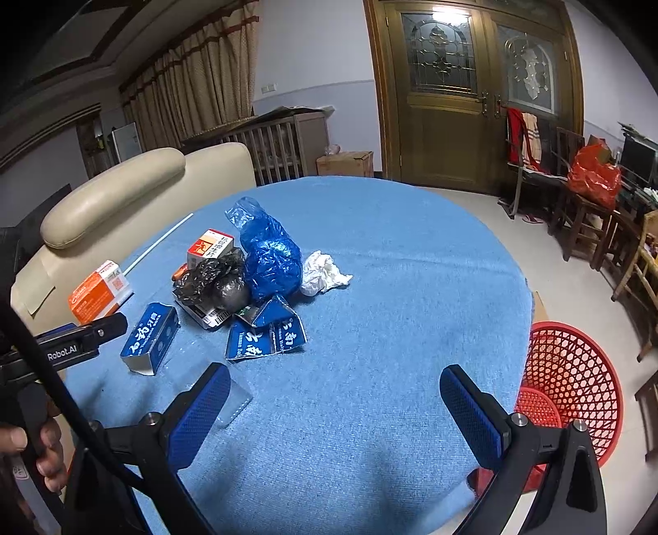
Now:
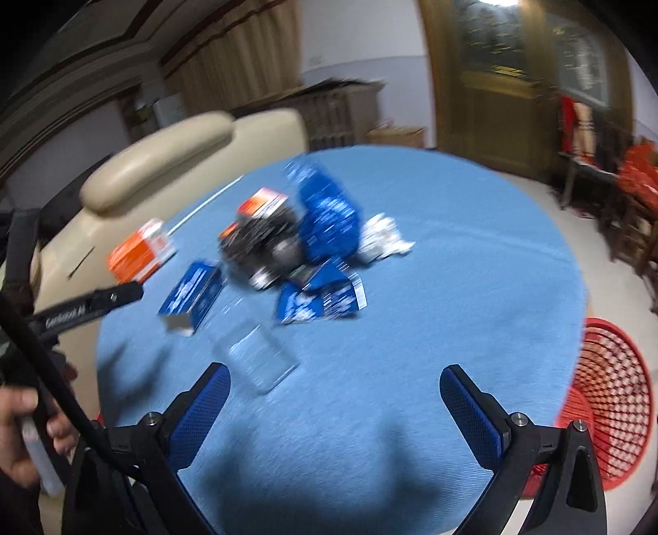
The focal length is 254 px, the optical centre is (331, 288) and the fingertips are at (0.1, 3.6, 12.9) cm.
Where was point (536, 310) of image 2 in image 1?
[478, 326]
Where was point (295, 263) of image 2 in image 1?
[243, 303]
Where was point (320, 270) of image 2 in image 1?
[266, 308]
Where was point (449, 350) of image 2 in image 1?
[394, 373]
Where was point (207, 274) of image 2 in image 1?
[163, 315]
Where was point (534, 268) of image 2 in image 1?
[475, 285]
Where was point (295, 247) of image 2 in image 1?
[241, 288]
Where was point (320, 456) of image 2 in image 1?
[281, 480]
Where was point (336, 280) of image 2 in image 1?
[280, 318]
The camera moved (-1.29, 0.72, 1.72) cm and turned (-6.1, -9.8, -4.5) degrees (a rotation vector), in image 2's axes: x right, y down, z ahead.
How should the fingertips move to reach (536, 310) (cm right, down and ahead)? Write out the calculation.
In image 1: (478, 326)
Lens distortion: too large to triangulate
Estimated depth ≈ 18.7 cm
Right of the camera ≈ 19.9 cm
Down from the camera ≈ 2.1 cm
Offset = (right, down, depth) − fingertips = (19.9, 2.1, 18.7) − (0.1, 3.6, 12.9) = (19.8, -1.5, 5.8) cm
Between the fingers? no
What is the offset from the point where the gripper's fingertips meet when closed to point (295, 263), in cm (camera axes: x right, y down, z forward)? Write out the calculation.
In image 1: (243, 303)
Lens distortion: small
Without the rotation = (243, 303) rotated by (6.1, 9.8, 4.5) degrees = (290, 271)
Disparity in y = 271 − 263 = 8 px, too small to triangulate
Estimated depth ≈ 27.1 cm
Right of the camera = (x − centre x) × depth / focal length = (295 − 331) × 27.1 / 254 = -3.8 cm
Down from the camera = (y − centre y) × depth / focal length = (263 − 288) × 27.1 / 254 = -2.7 cm
Offset = (right, down, depth) − fingertips = (-3.8, -2.7, 27.1) − (0.1, 3.6, 12.9) = (-3.9, -6.3, 14.2) cm
Between the fingers? no
